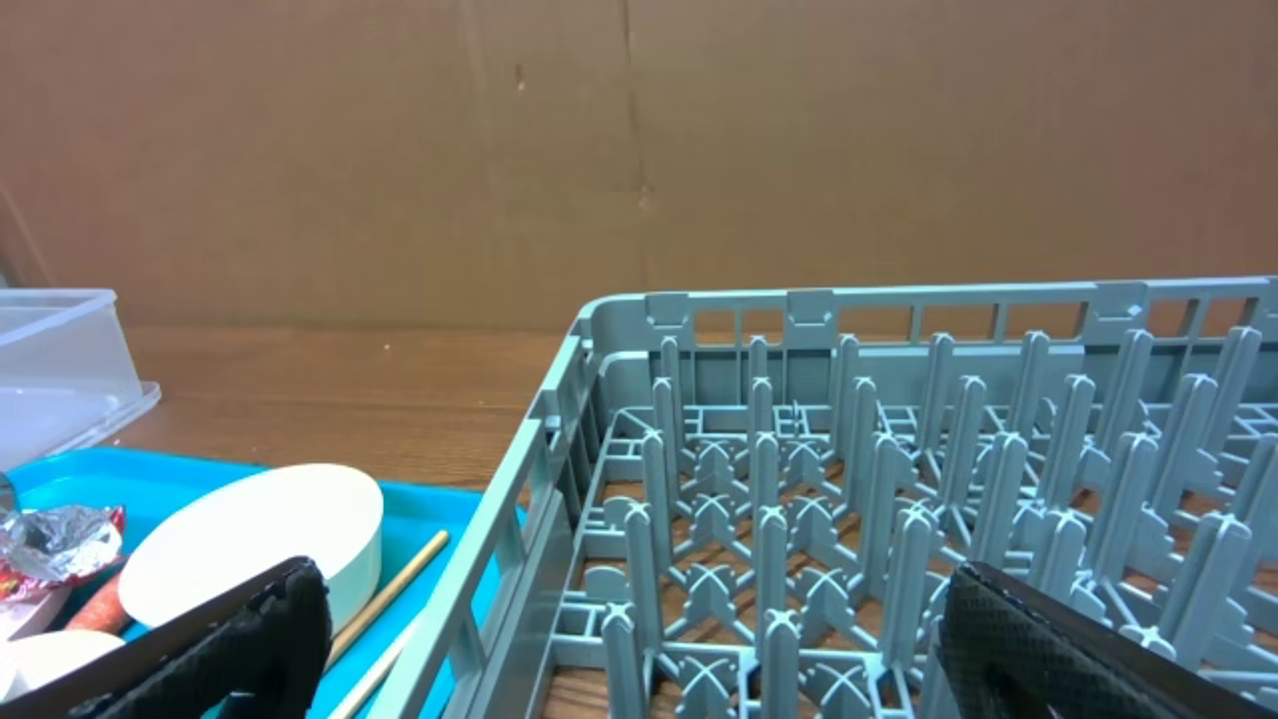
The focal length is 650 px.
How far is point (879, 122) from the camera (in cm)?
51.9
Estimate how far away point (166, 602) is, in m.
0.291
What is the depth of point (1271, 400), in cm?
39.1
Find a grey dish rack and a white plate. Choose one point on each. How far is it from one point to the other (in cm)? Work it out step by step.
Grey dish rack: pixel (1063, 458), depth ~ 33.7 cm
White plate: pixel (294, 510), depth ~ 34.9 cm
Offset across the image ~ 41.0 cm
Depth offset = 34.9 - 33.7 = 1.2 cm
Distance = sqrt(offset across the image**2 + depth offset**2) = sqrt(41.0**2 + 1.2**2) = 41.0 cm
